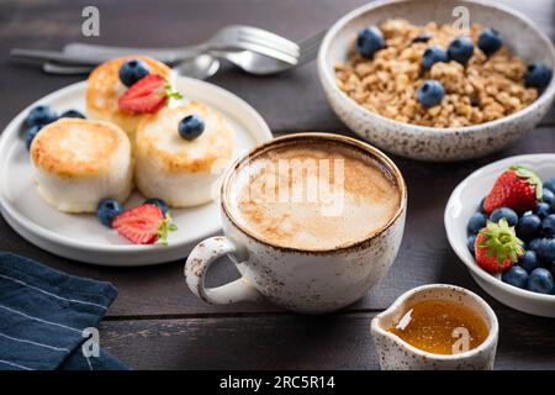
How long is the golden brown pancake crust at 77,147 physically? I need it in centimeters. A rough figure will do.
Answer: The longest side of the golden brown pancake crust at 77,147 is approximately 6 centimeters.
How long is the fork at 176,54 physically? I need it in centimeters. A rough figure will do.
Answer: The longest side of the fork at 176,54 is approximately 21 centimeters.
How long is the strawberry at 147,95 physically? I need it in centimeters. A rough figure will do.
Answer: The longest side of the strawberry at 147,95 is approximately 3 centimeters.
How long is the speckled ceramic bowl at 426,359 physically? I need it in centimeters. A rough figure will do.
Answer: The longest side of the speckled ceramic bowl at 426,359 is approximately 6 centimeters.
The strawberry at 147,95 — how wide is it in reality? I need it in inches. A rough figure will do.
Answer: To fit around the strawberry at 147,95, the fingers should spread 1 inch.
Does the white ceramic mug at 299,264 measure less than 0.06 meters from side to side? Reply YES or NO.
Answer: NO
